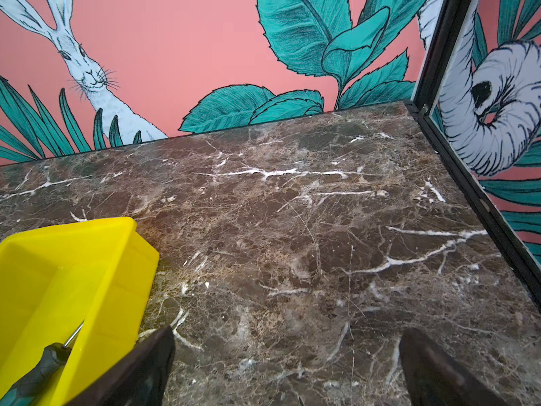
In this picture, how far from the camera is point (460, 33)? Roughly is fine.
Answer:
In this image, the depth of point (460, 33) is roughly 372 mm.
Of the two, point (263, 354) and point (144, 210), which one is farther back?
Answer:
As for point (263, 354) and point (144, 210), the farther away is point (144, 210).
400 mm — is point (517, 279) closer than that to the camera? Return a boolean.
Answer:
true
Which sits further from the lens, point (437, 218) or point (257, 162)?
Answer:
As for point (257, 162) and point (437, 218), the farther away is point (257, 162).
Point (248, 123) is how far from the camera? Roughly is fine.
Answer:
The scene depth at point (248, 123) is 514 mm.
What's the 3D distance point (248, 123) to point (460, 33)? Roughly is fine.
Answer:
Going straight from point (248, 123) to point (460, 33) covers 411 mm.
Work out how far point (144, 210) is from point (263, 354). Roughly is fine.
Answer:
The distance of point (144, 210) from point (263, 354) is about 287 mm.
